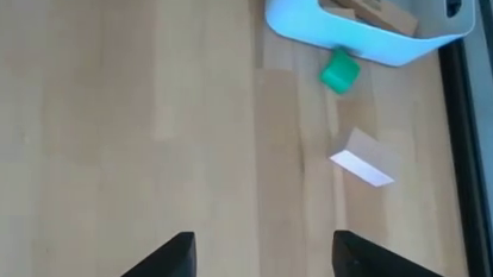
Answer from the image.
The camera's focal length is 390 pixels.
Centering the claw on the green block at (339, 73) means moving it 103 mm to the right and 23 mm up.
The lateral offset of the pale block at (362, 167) from the gripper fingertips is 121 mm to the right.
The axial distance from the jaws to the pale block at (362, 167) is 265 mm.
Projected onto the approach axis, the distance from the fingertips to the green block at (339, 73) comes to 315 mm.
